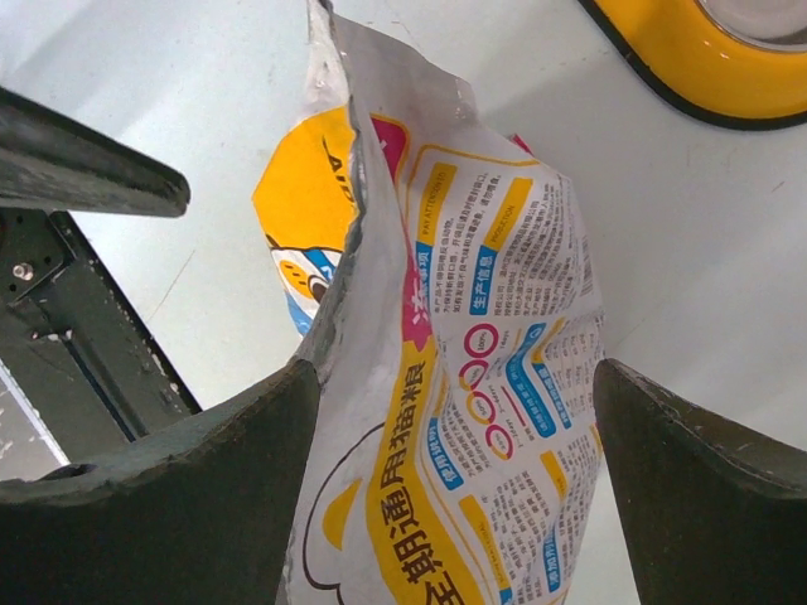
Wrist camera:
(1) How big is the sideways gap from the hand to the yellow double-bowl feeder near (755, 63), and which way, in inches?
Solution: 7.7 inches right
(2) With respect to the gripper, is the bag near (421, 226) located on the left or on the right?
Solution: Left
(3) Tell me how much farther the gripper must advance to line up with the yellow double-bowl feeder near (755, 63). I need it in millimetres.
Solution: Approximately 258 millimetres
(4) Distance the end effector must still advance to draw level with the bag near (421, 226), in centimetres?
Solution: Approximately 9.0 centimetres
